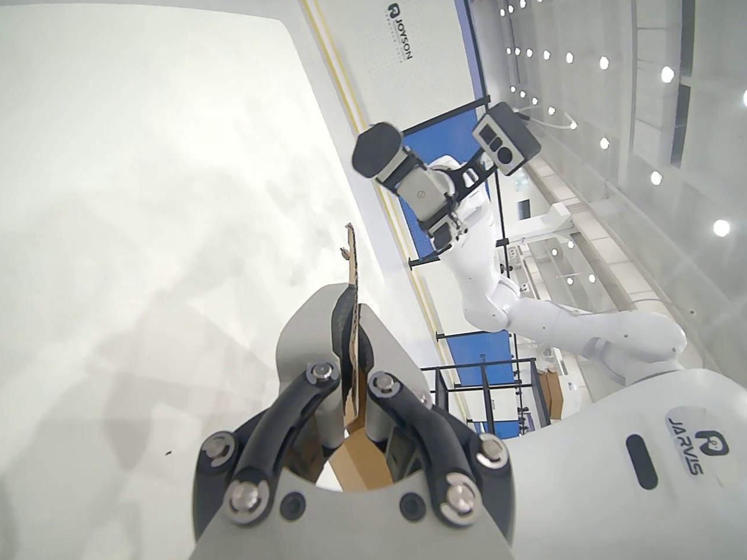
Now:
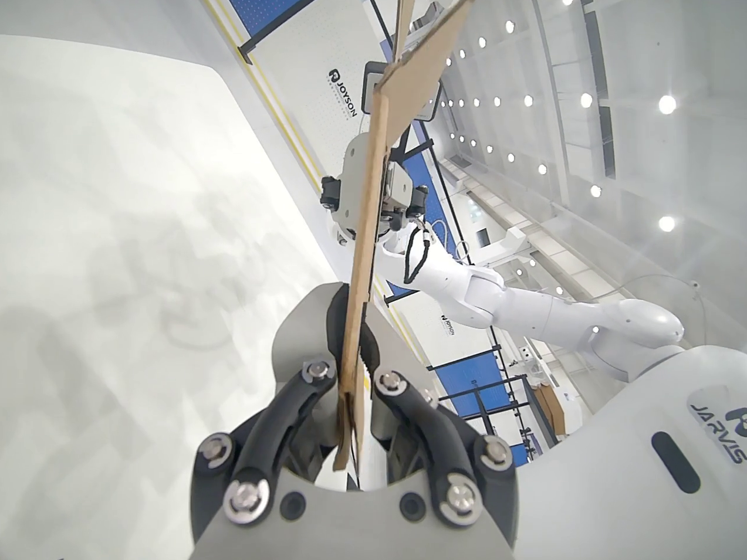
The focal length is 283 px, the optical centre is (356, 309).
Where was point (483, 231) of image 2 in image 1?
[526, 202]
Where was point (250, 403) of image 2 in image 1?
hidden
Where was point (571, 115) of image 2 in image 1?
[648, 88]
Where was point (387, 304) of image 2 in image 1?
[411, 267]
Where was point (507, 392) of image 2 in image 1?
[514, 370]
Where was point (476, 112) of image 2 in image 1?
[543, 66]
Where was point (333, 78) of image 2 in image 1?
[392, 14]
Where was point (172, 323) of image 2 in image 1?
[239, 284]
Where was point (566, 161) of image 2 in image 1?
[632, 139]
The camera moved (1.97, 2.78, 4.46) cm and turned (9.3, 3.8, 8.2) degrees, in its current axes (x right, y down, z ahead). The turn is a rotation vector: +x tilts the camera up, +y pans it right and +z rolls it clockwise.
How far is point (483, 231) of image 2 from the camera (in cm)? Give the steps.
Match in image 1: (526, 202)
Lens distortion: small
With the camera's turn undone = (526, 202) rotated by (-9.3, -3.8, -8.2) degrees = (481, 235)
Parallax in y = 235 − 231 = 4 px, too small to triangulate
Depth by eye ≈ 597.0 cm
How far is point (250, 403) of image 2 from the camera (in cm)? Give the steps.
Match in image 1: hidden, so can't triangulate
Depth by eye ≈ 30.0 cm
